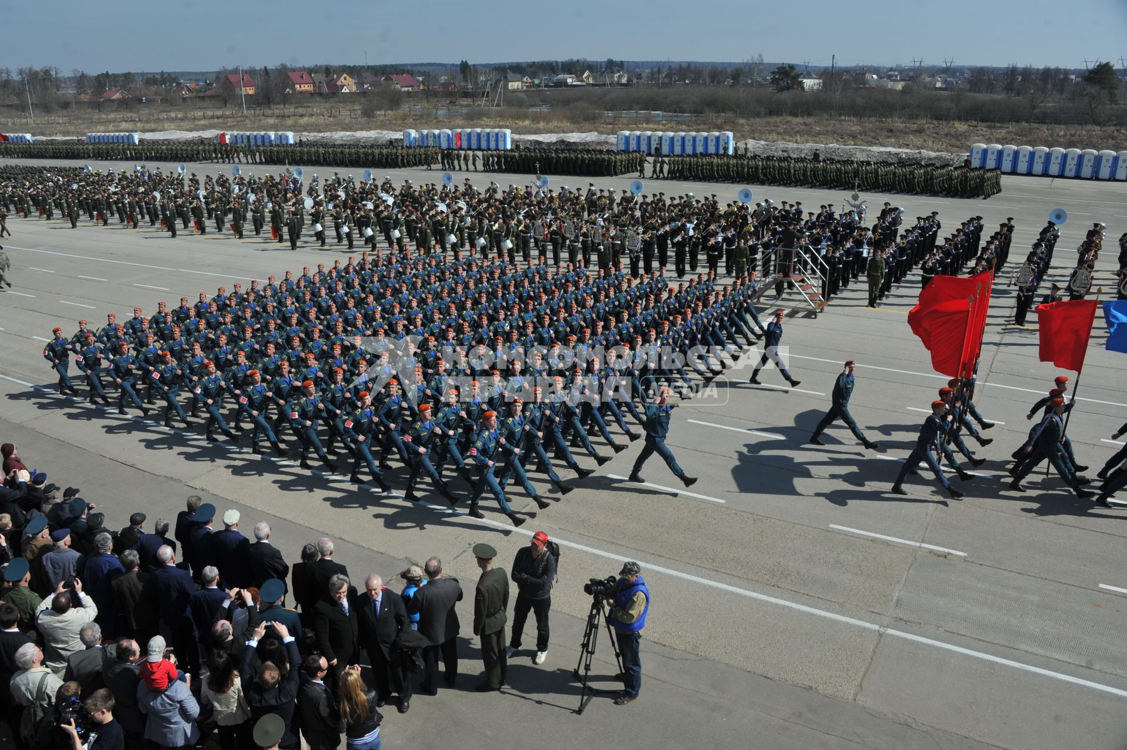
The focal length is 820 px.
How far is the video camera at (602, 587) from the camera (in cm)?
675.0
